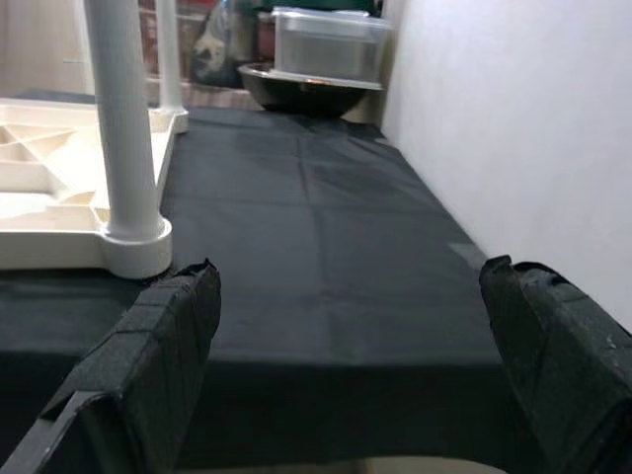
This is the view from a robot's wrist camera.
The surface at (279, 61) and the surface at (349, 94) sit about 18.4 cm from each other.
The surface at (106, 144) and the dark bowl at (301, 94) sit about 78.4 cm from each other.
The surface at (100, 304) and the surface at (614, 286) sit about 39.8 cm from each other.
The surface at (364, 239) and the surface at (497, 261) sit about 34.7 cm from each other.
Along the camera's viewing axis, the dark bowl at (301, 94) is 98.2 cm out.
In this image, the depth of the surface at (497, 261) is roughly 11.1 cm.
